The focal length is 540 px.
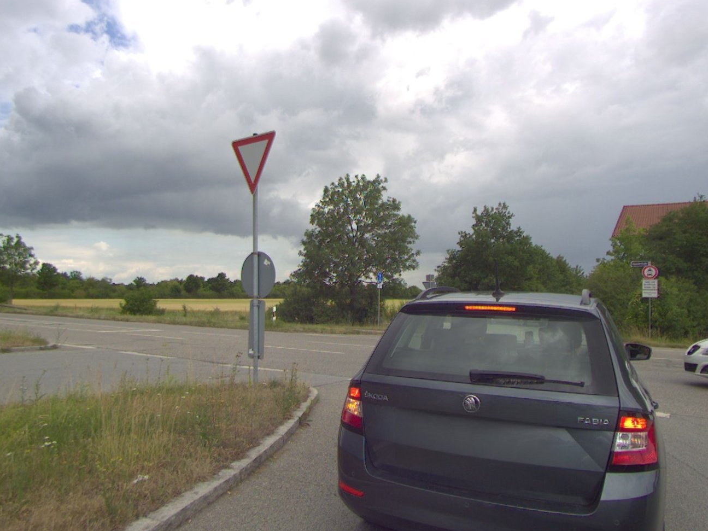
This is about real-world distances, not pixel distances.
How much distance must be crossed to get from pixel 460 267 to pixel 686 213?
1676 centimetres

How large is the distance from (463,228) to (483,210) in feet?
8.00

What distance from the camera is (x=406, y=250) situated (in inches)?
1267

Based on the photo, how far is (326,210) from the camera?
31.2m

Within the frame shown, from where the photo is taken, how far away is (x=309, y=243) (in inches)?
1204

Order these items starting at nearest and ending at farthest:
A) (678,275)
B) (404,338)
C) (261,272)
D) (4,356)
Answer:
(404,338)
(261,272)
(4,356)
(678,275)

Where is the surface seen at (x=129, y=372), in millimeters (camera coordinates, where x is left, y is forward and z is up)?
(3718, 8644, -1690)

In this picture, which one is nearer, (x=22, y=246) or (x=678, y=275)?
(x=678, y=275)

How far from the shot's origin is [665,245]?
3078 cm

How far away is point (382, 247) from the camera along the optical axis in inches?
1198

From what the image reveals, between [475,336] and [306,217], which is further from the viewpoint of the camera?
[306,217]

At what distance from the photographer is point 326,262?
29.1m

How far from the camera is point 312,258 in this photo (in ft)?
98.6

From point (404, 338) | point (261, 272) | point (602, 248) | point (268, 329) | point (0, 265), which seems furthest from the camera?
point (0, 265)

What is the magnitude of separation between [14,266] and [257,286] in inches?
1935

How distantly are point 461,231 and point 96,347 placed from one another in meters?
37.9

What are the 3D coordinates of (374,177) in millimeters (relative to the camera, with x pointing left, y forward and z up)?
(-1170, 32483, 5058)

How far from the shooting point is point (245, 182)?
23.1 ft

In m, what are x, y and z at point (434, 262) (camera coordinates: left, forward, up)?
(-6.90, 46.84, 0.20)

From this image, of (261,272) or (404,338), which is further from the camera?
(261,272)

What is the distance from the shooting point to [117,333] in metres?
16.2

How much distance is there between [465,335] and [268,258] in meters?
3.36

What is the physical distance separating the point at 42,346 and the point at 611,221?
41471mm
